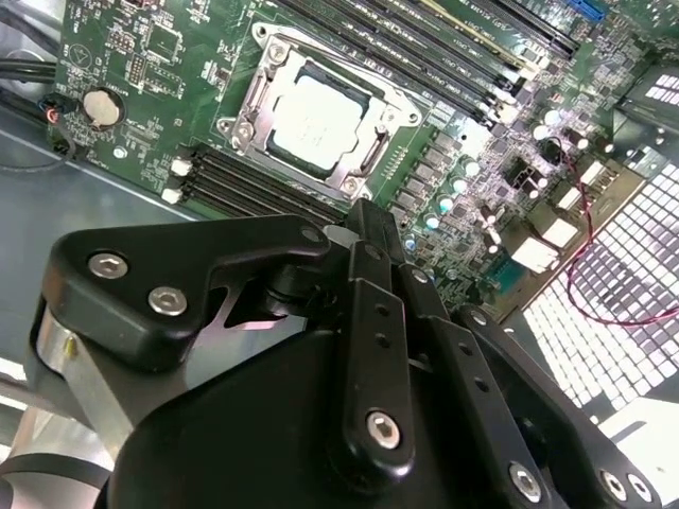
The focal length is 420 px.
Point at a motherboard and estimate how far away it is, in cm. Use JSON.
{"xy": [444, 111], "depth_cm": 23.6}
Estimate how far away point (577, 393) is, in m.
0.201
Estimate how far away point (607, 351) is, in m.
0.195
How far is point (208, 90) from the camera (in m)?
0.237
